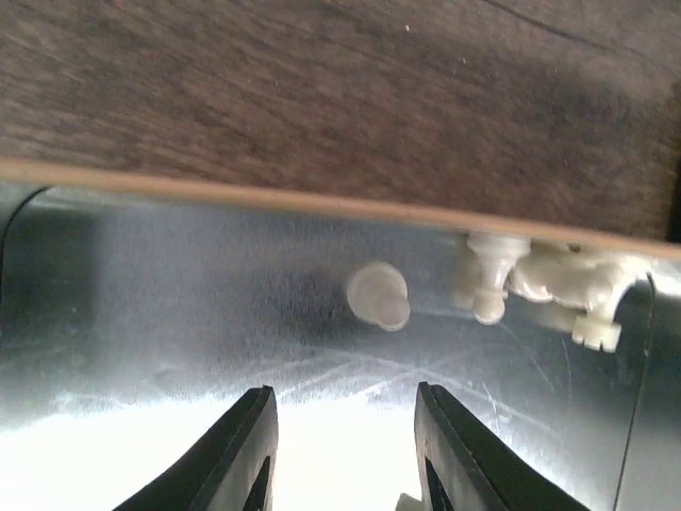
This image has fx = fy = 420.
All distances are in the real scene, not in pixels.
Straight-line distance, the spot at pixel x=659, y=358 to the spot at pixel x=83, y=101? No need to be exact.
0.18 metres.
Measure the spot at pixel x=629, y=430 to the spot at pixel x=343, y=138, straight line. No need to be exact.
0.13 metres.
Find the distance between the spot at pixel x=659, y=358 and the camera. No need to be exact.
0.13 metres.
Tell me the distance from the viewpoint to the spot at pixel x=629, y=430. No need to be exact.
0.13 metres.
